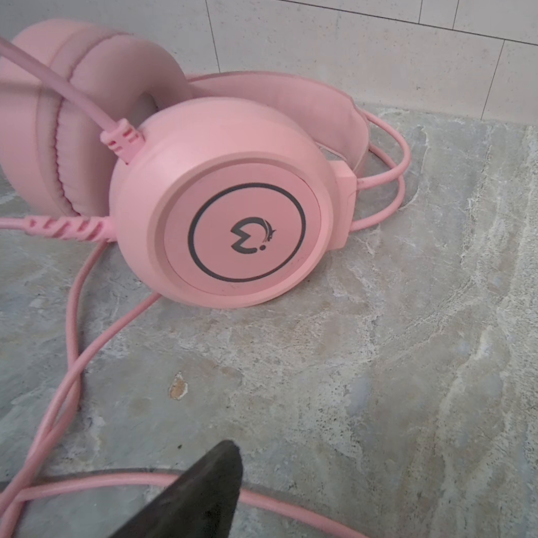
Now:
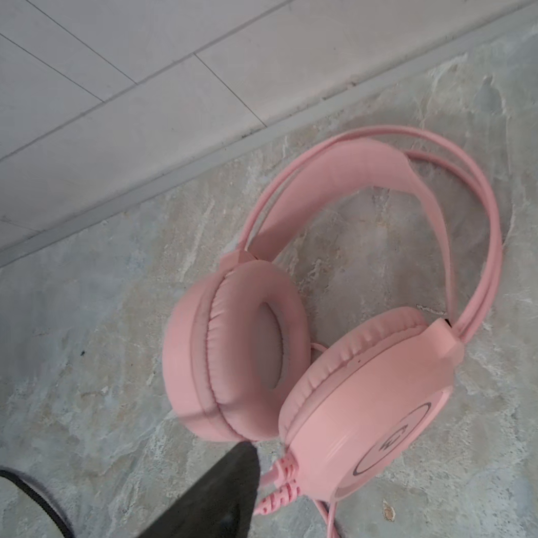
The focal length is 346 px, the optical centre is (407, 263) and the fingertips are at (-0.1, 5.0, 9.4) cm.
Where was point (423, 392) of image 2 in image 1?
[314, 167]
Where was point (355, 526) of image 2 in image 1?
[115, 398]
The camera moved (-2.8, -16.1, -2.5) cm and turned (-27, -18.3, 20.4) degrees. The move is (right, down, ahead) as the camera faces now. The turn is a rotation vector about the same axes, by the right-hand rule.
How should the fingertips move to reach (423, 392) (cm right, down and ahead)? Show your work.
Same point in image 1: (314, 167)
Lens distortion: small
With the camera's turn undone = (314, 167) rotated by (27, 18.3, -20.4) degrees = (351, -6)
Disparity in y = -6 - 392 = -398 px
Pixels from centre = -6 - 263 = -269 px
Depth = (focal length * move down - pixels from centre * move ahead) / disparity = (346 * (-16.1) - (-269) * (-2.5)) / (-398) = (-5570.6 - 672.5) / (-398) = -6243.1 / (-398) = 15.7 cm
Right of the camera ~ 0.8 cm
Down from the camera ~ 5.5 cm
Offset = (right, down, depth) - fingertips = (0.8, 5.5, 15.7) - (-0.1, 5.0, 9.4) = (0.9, 0.5, 6.3) cm
Would the fingertips close on that exact spot? no
